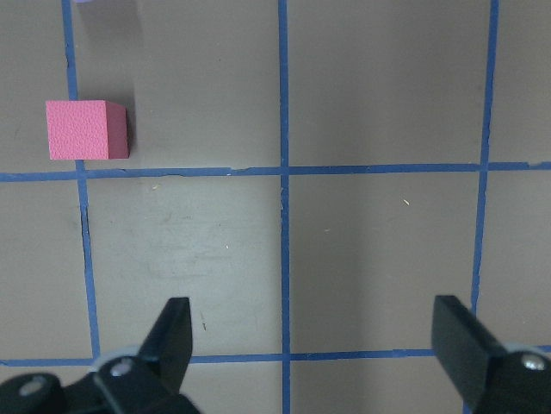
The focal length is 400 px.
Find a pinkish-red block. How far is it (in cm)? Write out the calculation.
Pixel: (87, 130)
Edge pixels: (87, 100), (87, 159)
Apparent size = 159 - 100 = 59 px
True size: about 6.0 cm
Depth = focal length * true size / apparent size = 400 * 6.0 / 59 = 40.7 cm
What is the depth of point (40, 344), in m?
0.506
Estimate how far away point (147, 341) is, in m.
0.113
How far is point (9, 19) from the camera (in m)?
0.445
